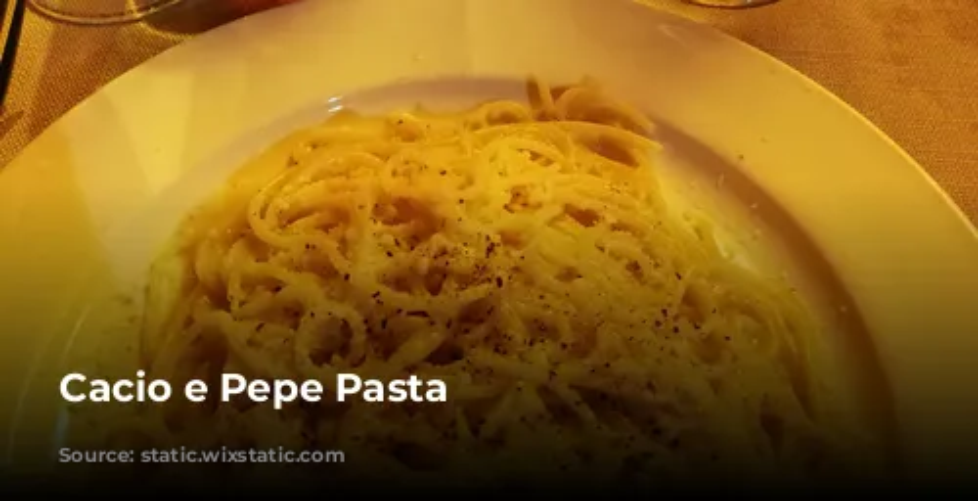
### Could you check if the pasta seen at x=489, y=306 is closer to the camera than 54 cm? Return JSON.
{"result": true}

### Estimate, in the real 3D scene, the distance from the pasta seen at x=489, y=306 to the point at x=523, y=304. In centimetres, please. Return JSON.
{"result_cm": 0.9}

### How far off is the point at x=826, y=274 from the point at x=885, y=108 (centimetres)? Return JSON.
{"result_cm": 7.8}

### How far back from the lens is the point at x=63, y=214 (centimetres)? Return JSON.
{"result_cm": 41.0}

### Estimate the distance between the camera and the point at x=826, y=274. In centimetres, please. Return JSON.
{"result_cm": 41.1}

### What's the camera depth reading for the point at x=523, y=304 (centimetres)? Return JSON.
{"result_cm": 41.0}

